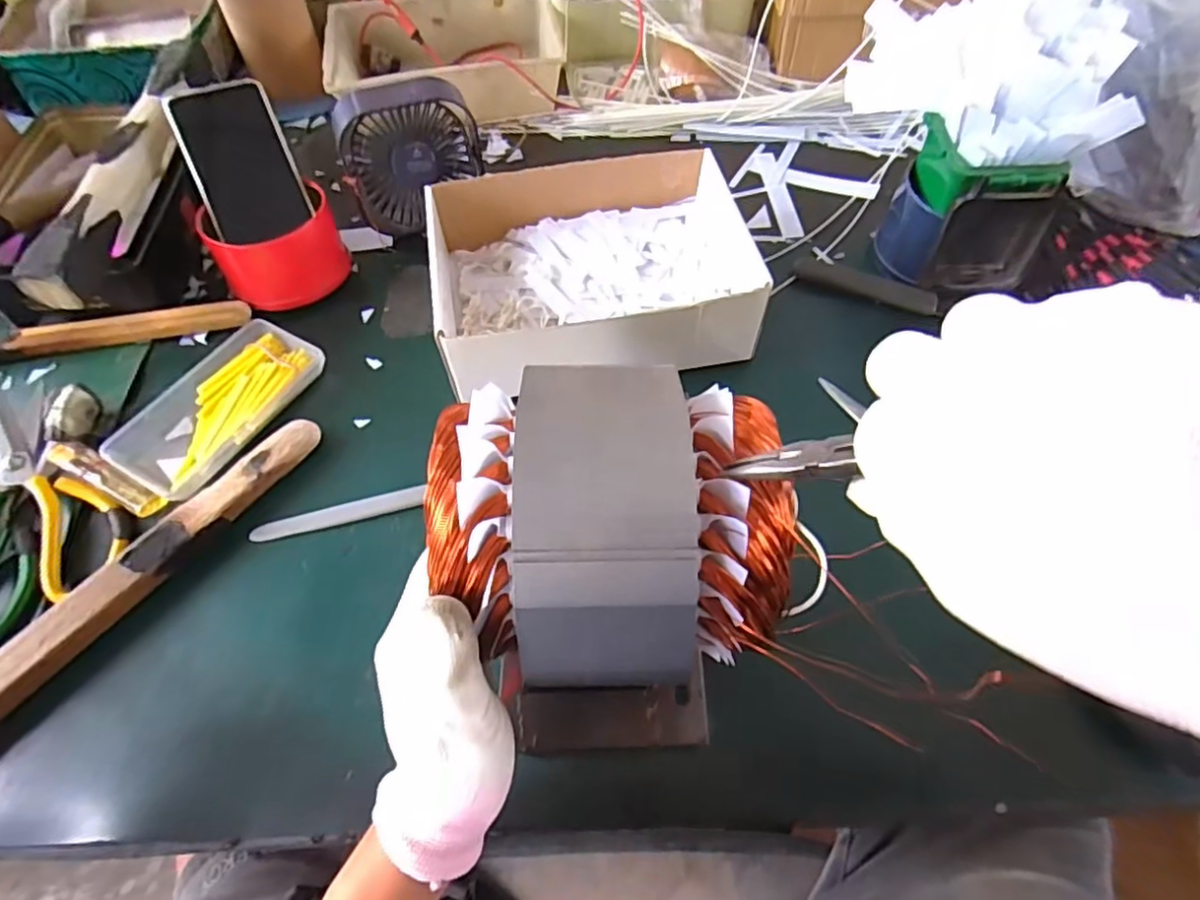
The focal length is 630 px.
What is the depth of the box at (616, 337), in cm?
51.5
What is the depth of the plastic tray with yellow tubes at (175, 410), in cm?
48.9
